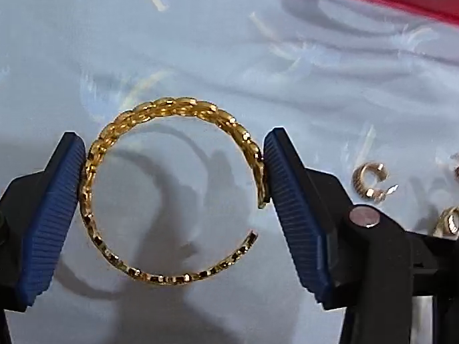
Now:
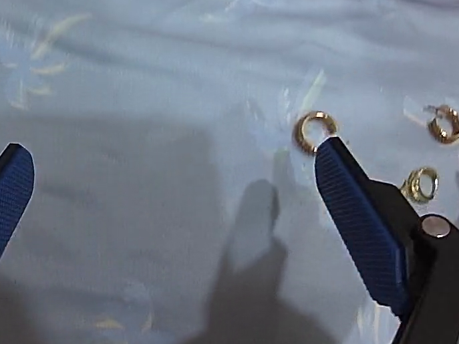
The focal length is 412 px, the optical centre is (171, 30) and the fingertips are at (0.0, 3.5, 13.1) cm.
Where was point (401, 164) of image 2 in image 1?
[435, 205]
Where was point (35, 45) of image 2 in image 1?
[120, 98]
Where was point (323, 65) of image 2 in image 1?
[373, 121]
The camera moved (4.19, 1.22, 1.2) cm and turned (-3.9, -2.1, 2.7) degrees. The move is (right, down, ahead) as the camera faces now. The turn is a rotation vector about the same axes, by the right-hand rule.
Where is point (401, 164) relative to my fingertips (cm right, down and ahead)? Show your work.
Same point in image 1: (435, 205)
Lens distortion: too large to triangulate
Estimated depth ≈ 14.0 cm
Right of the camera ≈ 9.2 cm
Down from the camera ≈ 5.4 cm
From the fingertips = (right, down, depth) - fingertips = (9.2, 5.4, 14.0) - (0.0, 3.5, 13.1) = (9.2, 1.9, 0.9) cm
Between the fingers? no
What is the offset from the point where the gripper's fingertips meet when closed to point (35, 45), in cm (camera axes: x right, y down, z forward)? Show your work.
Same point in image 1: (120, 98)
Lens distortion: small
Corrected for the turn = (120, 98) rotated by (3.9, 2.1, -2.7) degrees = (138, 71)
Disparity in x = 138 - 35 = 103 px
Pixels from centre = 138 - 171 = -33 px
Depth = (focal length × move right - pixels from centre × move ahead) / disparity = (412 × 4.19 - (-33) × 1.2) / 103 = (1726.28 - (-39.6)) / 103 = 1765.88 / 103 = 17.1 cm
Right of the camera ≈ -5.9 cm
Down from the camera ≈ 0.6 cm
From the fingertips = (right, down, depth) - fingertips = (-5.9, 0.6, 17.1) - (0.0, 3.5, 13.1) = (-5.9, -2.9, 4.0) cm
Between the fingers? no
